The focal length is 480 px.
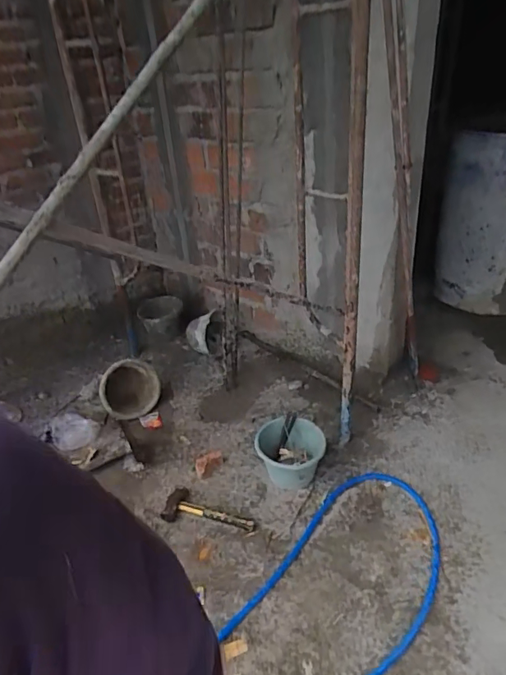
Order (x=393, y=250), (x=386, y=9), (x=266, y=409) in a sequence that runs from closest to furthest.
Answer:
(x=386, y=9), (x=393, y=250), (x=266, y=409)

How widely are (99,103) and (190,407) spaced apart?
1.418 metres

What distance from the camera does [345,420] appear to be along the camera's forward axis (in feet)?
5.861

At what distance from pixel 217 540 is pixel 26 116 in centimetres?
195.4

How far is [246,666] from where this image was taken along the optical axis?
3.957 ft

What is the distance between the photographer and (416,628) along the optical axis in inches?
49.54

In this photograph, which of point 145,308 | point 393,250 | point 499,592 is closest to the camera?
point 499,592

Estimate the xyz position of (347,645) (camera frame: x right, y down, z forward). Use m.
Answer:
(0.246, 0.798, 1.235)

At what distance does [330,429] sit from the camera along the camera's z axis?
193.7 centimetres

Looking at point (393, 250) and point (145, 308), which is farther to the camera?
point (145, 308)

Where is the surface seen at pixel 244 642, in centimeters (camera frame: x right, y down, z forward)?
(-2.3, 80.8, 126.1)

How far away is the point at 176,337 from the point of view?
2564mm

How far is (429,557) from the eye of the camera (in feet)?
4.679

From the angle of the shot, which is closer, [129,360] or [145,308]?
[129,360]

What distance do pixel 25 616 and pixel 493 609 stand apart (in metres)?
1.512

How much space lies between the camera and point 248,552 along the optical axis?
1487mm

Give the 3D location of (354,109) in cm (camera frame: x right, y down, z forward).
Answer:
(25.3, -56.7, 118.5)

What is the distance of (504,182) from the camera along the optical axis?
2.289m

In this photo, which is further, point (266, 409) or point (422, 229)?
point (422, 229)

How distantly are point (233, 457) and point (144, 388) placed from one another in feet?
1.868

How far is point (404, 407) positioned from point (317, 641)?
100.1 centimetres

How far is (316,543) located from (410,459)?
0.501 metres

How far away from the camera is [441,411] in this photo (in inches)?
77.07
